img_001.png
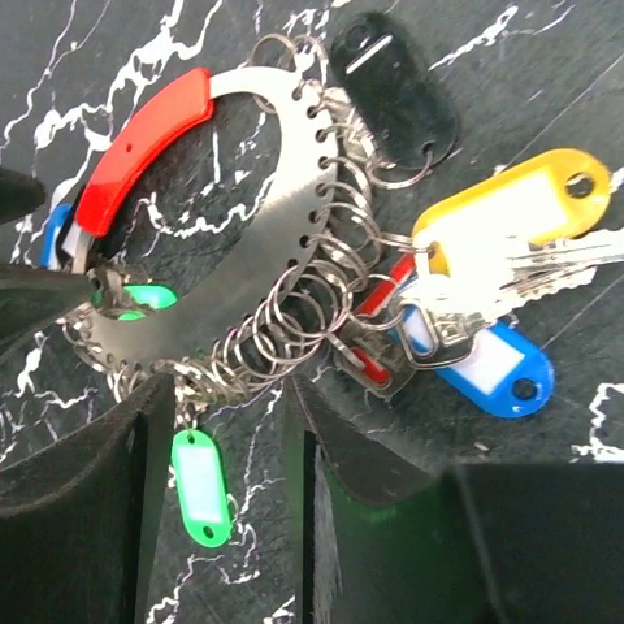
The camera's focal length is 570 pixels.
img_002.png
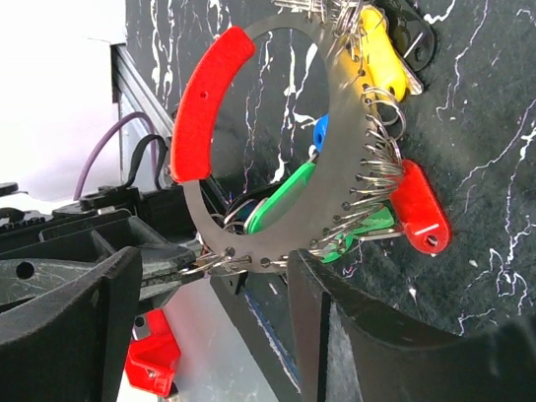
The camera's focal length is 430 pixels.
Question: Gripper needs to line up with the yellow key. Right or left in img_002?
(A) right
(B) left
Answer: (A) right

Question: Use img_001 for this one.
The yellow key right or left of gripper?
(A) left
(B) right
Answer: (B) right

